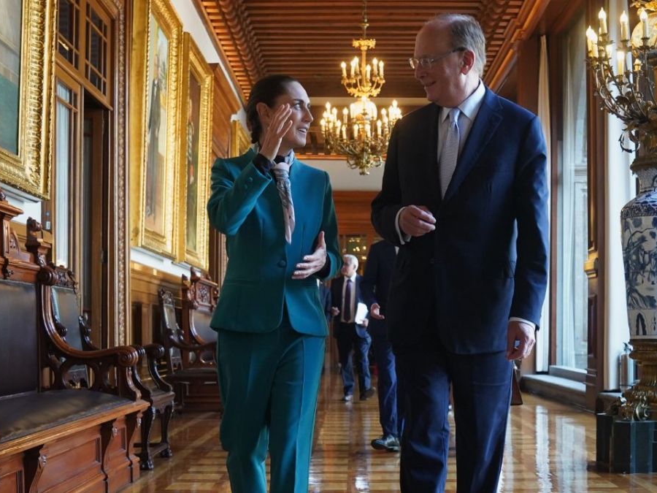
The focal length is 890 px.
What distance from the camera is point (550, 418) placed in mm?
7166

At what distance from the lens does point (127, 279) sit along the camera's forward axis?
6664mm

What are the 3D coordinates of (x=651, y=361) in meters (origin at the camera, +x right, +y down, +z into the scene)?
(1.70, 0.60, 4.60)

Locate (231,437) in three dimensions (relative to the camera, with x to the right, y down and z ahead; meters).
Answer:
(-0.26, 0.50, 2.35)

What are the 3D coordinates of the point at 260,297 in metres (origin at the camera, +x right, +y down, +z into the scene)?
(-0.18, 0.13, 2.34)

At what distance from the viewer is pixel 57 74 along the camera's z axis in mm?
5556

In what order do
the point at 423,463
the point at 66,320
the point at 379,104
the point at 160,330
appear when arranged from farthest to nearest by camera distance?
the point at 379,104 → the point at 160,330 → the point at 66,320 → the point at 423,463

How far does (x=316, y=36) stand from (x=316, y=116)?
4.53m

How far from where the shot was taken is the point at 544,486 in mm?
3985

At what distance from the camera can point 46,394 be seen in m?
3.78

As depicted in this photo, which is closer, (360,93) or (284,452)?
(284,452)

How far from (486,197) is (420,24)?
30.1 ft

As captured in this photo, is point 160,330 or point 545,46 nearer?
point 160,330

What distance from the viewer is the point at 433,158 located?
7.51 feet

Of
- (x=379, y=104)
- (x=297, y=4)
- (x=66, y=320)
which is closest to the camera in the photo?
(x=66, y=320)

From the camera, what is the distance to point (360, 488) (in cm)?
403

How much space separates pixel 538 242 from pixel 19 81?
321 cm

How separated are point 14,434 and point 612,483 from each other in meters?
2.68

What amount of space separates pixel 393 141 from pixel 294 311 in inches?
21.7

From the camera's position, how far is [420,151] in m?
2.32

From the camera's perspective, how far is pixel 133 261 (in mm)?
7265

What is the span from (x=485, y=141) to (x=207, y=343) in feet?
18.1

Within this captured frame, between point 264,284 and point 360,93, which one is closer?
point 264,284
